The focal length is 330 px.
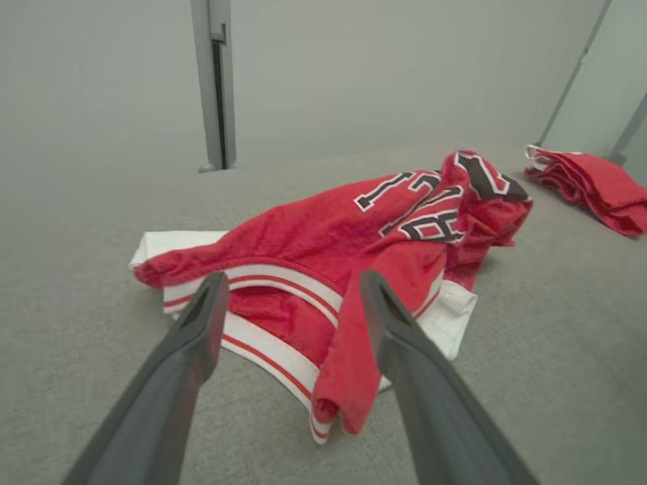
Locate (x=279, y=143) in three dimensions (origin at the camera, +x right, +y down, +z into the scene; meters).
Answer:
(-0.102, -0.226, 0.766)

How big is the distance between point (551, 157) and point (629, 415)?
0.335m

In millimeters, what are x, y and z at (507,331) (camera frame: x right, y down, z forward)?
(140, 68, 255)

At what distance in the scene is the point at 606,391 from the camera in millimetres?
230

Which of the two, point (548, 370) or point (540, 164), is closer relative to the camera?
point (548, 370)

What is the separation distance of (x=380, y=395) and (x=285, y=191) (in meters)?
0.255

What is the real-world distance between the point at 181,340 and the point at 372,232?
0.627ft

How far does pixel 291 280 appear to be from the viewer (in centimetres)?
24.0

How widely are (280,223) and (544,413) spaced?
214mm

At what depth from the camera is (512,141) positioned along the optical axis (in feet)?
3.748

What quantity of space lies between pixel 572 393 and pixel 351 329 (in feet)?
0.578

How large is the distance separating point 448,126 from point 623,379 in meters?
0.860

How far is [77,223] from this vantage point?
0.998ft

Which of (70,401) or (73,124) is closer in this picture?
(70,401)

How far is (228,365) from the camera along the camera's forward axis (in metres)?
0.199

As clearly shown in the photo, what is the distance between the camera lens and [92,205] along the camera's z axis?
0.335 metres

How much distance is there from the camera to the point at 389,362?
84 millimetres

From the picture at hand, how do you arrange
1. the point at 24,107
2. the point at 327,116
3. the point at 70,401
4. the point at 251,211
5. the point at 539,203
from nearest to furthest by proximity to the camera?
the point at 70,401 < the point at 251,211 < the point at 539,203 < the point at 24,107 < the point at 327,116

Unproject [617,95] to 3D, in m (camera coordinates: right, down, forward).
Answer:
(0.990, -0.498, 1.143)

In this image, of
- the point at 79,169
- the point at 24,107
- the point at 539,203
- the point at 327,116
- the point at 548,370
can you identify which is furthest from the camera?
the point at 327,116

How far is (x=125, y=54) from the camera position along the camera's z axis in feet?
1.797

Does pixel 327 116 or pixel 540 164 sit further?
pixel 327 116

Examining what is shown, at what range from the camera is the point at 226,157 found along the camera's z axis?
737 millimetres
